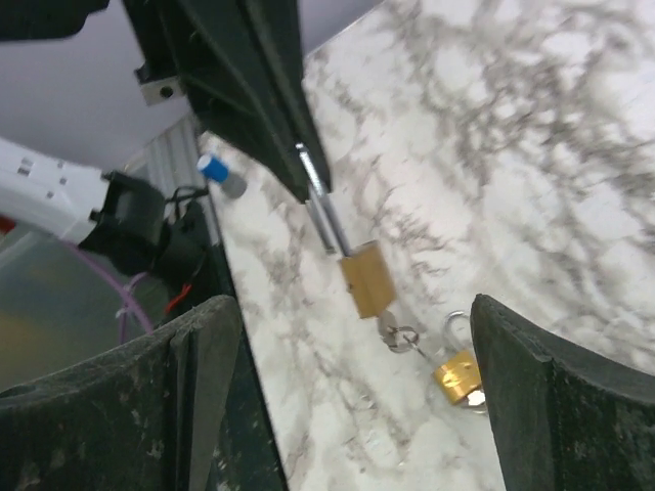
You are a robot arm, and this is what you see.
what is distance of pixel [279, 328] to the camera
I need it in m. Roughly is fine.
0.47
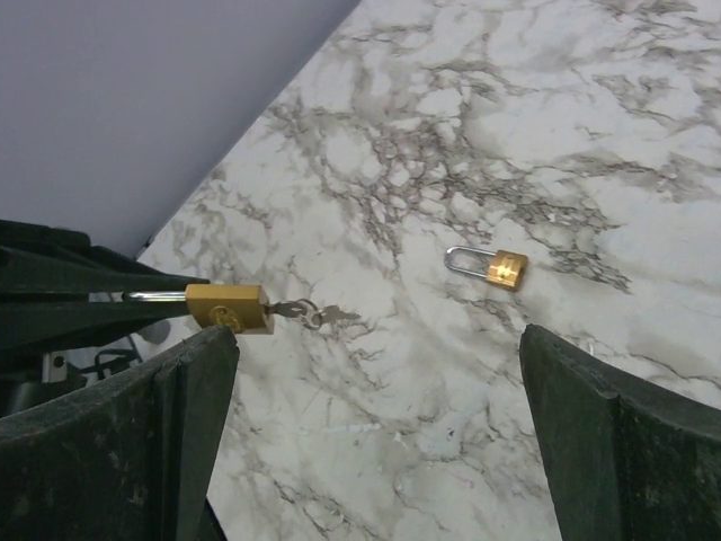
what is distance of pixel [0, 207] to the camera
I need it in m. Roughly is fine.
0.64
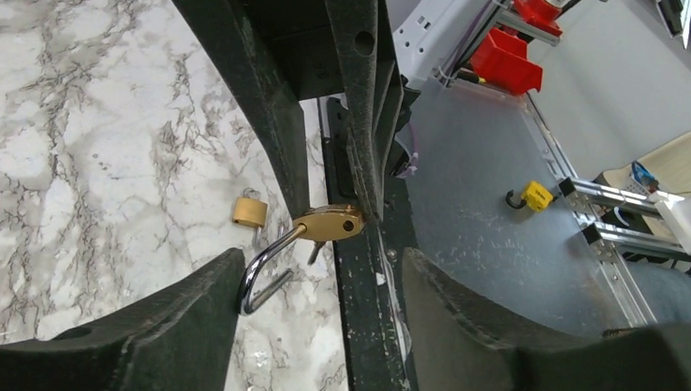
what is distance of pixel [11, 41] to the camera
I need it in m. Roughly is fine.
0.48
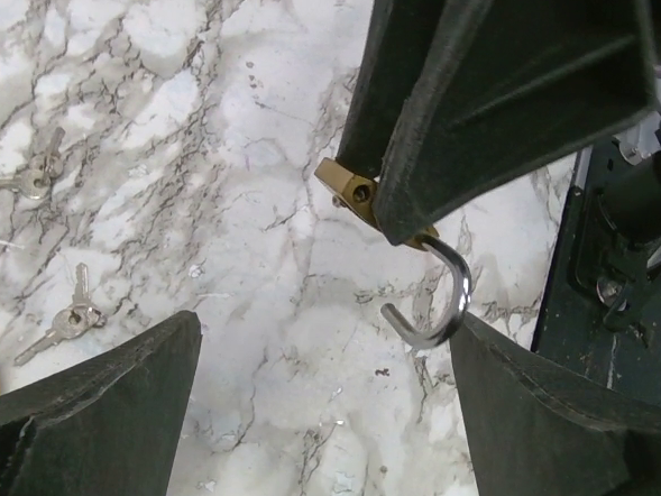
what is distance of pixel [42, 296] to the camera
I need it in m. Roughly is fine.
0.24
